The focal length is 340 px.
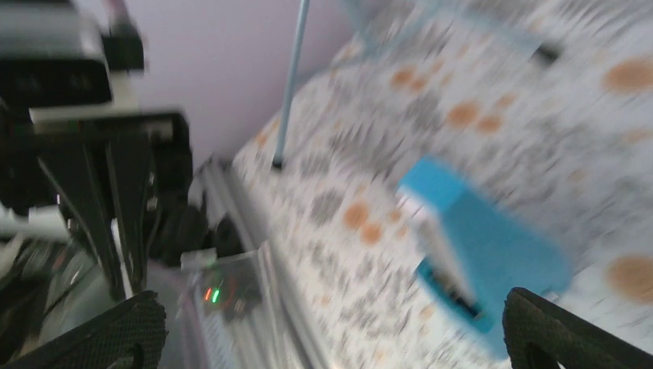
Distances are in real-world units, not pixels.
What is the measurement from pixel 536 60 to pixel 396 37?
26.5cm

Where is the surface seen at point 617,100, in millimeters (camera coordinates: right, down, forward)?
(305, -88, 354)

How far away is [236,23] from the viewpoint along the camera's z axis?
2.097 ft

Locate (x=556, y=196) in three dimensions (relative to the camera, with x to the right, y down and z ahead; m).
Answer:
(0.231, 0.012, 0.340)

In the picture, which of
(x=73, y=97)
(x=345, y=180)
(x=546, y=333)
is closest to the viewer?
(x=546, y=333)

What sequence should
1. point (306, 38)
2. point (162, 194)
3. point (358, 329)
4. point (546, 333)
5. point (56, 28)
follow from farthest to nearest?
point (306, 38), point (358, 329), point (162, 194), point (56, 28), point (546, 333)

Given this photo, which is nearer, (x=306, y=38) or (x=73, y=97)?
(x=73, y=97)

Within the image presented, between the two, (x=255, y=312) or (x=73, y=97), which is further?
(x=255, y=312)

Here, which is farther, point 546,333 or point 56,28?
point 56,28

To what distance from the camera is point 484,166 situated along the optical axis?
400mm

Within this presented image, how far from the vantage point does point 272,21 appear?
66.4 centimetres

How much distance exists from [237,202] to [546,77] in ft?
1.701

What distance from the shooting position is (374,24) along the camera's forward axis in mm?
694

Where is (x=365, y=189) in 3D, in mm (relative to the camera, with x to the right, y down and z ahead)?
(54, 7, 485)

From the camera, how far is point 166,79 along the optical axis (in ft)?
2.093

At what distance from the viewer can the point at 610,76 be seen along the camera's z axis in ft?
1.219

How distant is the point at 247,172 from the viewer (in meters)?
0.676

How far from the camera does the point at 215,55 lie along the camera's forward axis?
652mm

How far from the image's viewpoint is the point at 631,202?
30.2 centimetres

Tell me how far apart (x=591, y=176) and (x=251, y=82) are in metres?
0.597

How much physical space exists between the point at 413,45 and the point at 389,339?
47.4 centimetres

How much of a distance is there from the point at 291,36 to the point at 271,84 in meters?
0.105

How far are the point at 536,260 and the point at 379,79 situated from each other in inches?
16.64
